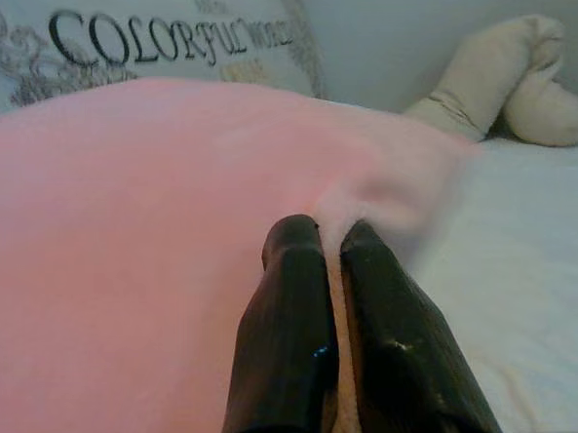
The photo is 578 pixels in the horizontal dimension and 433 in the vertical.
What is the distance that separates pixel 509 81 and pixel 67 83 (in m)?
0.862

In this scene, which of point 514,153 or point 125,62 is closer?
point 125,62

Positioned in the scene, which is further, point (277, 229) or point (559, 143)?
point (559, 143)

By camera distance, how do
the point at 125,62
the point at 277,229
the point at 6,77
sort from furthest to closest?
the point at 125,62 > the point at 6,77 > the point at 277,229

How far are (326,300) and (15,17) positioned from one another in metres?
0.519

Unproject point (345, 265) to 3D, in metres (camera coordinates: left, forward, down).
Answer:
(-0.011, 0.076, 0.009)

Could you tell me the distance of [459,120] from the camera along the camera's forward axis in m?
0.900

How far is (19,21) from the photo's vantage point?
0.428 m

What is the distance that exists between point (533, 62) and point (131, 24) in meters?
0.830

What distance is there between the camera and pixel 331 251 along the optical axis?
8.3 centimetres

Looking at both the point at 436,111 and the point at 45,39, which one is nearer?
the point at 45,39

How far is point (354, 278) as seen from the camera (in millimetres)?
70

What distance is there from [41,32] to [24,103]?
0.097 meters

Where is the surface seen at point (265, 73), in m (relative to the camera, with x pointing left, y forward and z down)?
(0.054, 0.913, -0.328)

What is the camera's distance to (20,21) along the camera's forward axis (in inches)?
16.89

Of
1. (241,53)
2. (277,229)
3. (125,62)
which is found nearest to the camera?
(277,229)

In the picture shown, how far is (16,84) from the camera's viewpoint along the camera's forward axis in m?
0.407

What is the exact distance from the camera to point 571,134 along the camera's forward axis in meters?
0.846

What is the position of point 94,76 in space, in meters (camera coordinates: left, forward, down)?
(0.240, 0.490, -0.172)

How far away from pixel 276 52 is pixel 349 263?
3.265 ft

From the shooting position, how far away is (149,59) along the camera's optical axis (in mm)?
580

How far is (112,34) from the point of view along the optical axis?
1.738ft

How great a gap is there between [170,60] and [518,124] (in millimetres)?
751
